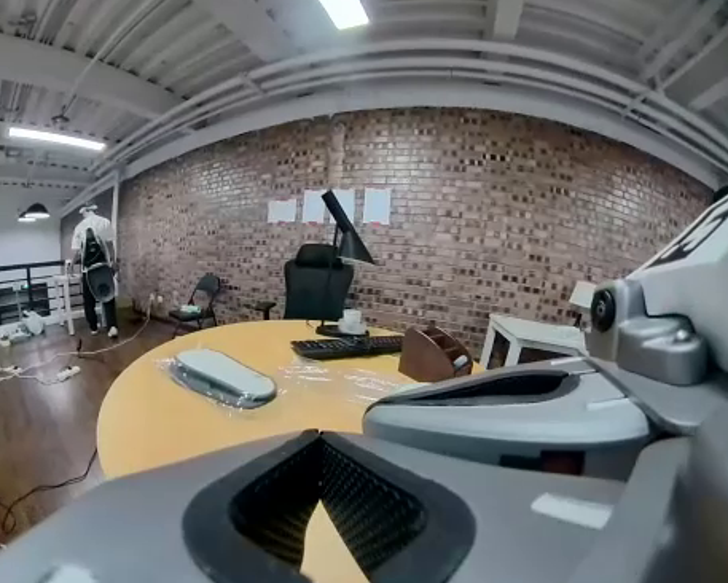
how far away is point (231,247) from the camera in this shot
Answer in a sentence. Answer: The camera is separated from point (231,247) by 7.5 ft.
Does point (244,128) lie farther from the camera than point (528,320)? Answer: Yes.
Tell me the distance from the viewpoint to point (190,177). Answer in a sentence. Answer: Point (190,177) has a depth from the camera of 7.7 ft.
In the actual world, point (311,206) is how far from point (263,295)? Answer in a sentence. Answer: The segment joining point (311,206) and point (263,295) has a length of 3.2 ft.
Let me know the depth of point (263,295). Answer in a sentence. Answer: Relative to the camera, point (263,295) sits at a depth of 7.4 ft.
